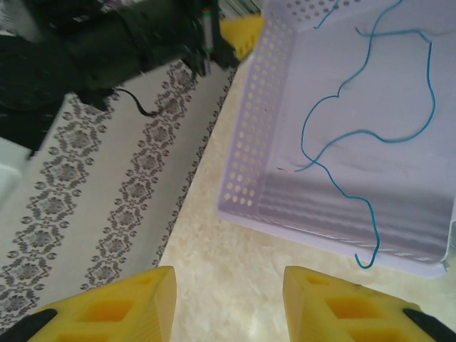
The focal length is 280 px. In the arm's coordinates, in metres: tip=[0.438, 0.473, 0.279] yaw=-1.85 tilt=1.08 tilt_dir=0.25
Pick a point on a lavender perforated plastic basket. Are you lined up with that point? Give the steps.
Lavender perforated plastic basket: at (301, 63)
Where the gripper would land if lowered vertically: (413, 288)
Error right in the picture ≈ -0.072 m
Error up in the picture ≈ 0.325 m
Picture right, in the arm's axes = (cos(yaw), sin(yaw)) = (cos(-1.85), sin(-1.85)) = (-0.276, -0.961)
Picture up, in the arm's axes = (-sin(yaw), cos(yaw)) = (0.961, -0.276)
Move = error right × picture right + error up × picture up = -0.072 × (-0.276, -0.961) + 0.325 × (0.961, -0.276) = (0.332, -0.021) m
Target = tip + move = (0.438, 0.473) + (0.332, -0.021) = (0.770, 0.452) m
Length of the move = √(0.332² + (-0.021)²) = 0.333 m
Lined up (within 0.02 m)? 0.333 ≥ 0.02, so no
